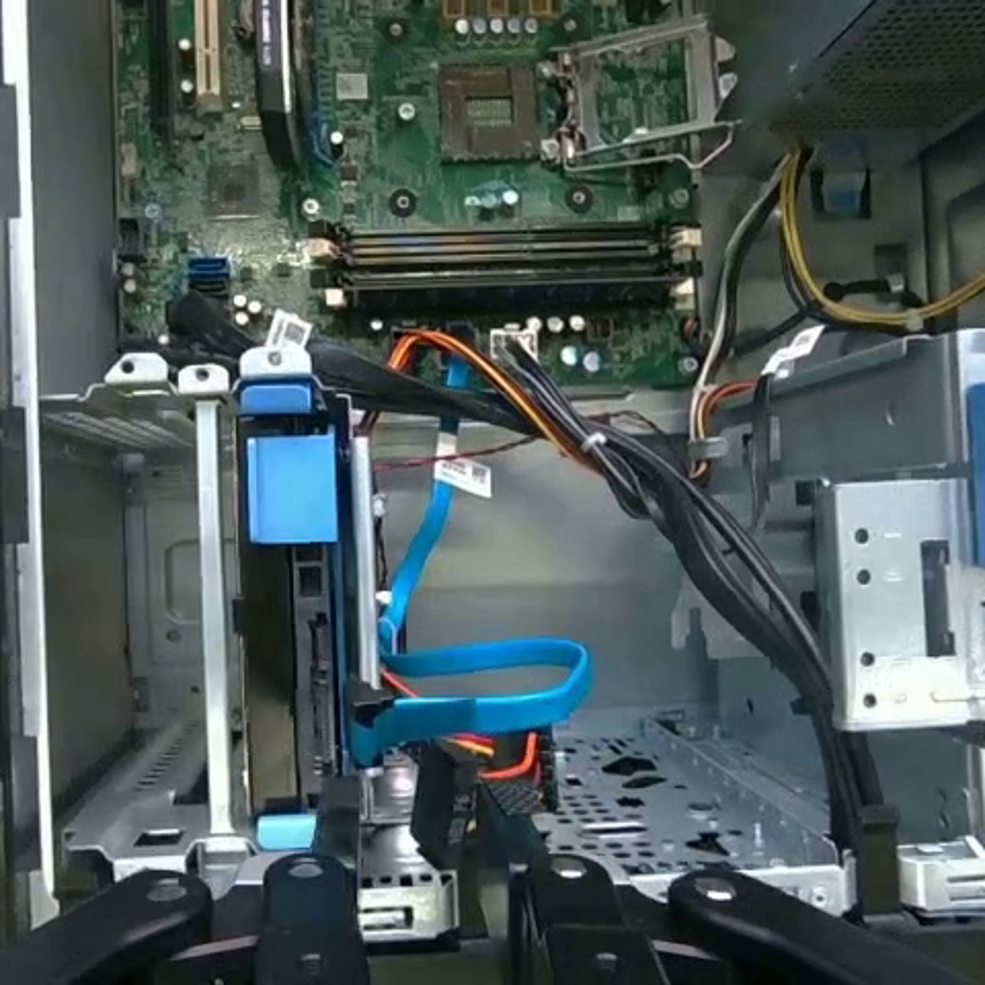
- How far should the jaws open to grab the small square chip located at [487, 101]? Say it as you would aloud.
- four centimetres
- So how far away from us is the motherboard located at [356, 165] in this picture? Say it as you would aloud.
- thirty-five centimetres
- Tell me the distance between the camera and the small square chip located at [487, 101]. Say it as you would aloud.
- thirty-five centimetres
